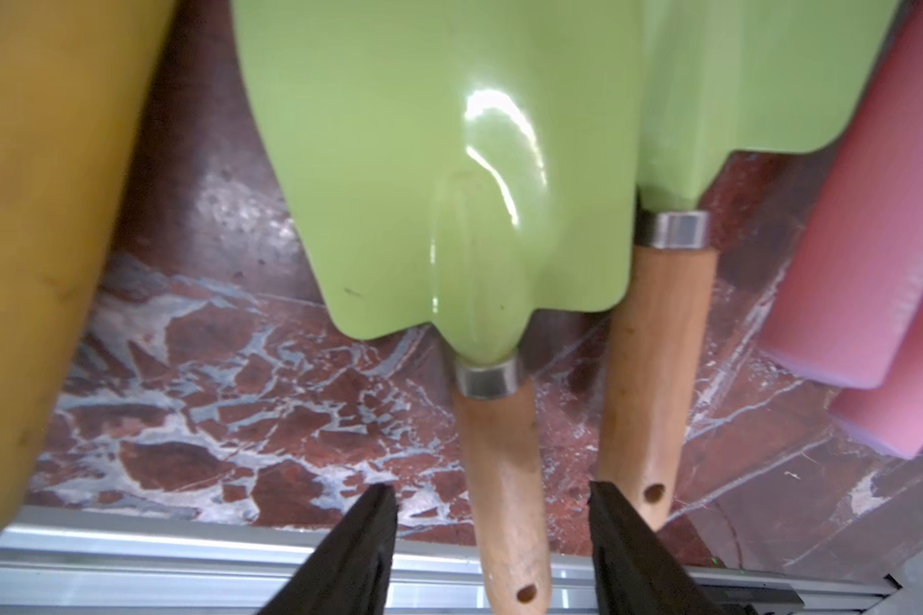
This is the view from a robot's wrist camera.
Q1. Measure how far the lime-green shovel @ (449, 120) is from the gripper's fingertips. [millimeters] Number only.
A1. 89

